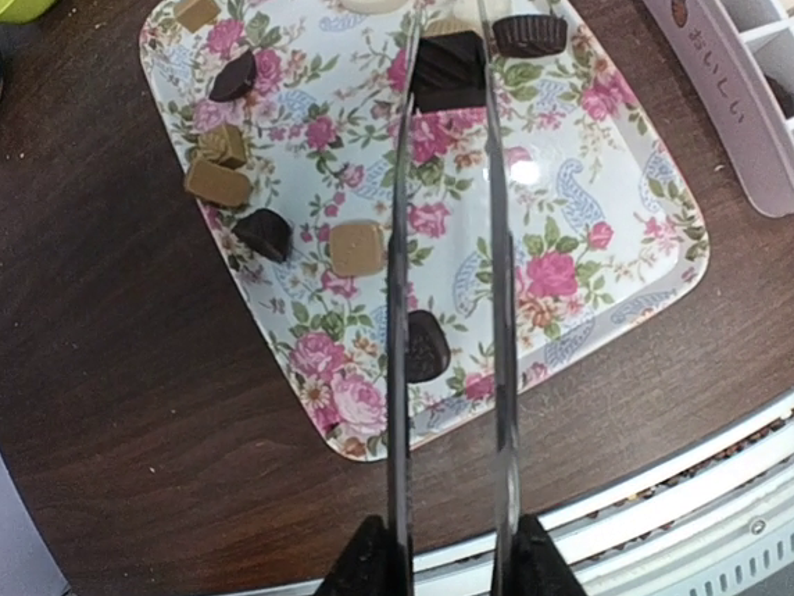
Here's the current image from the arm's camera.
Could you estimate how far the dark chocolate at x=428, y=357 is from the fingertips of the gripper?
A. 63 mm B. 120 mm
B

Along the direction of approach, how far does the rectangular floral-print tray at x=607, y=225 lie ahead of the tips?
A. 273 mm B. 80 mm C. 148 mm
C

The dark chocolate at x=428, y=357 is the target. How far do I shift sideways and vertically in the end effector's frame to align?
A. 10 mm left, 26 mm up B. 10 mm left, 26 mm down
B

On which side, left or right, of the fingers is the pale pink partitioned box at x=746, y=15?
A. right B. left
A

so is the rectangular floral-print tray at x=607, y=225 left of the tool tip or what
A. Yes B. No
B

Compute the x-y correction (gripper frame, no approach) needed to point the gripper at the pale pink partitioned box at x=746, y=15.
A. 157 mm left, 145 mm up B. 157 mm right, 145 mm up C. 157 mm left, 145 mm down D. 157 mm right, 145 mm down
B

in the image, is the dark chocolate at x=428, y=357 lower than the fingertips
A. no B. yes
A

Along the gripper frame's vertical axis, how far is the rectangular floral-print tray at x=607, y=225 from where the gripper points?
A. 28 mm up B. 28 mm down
A

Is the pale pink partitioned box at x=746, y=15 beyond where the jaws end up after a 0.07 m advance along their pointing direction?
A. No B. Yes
B

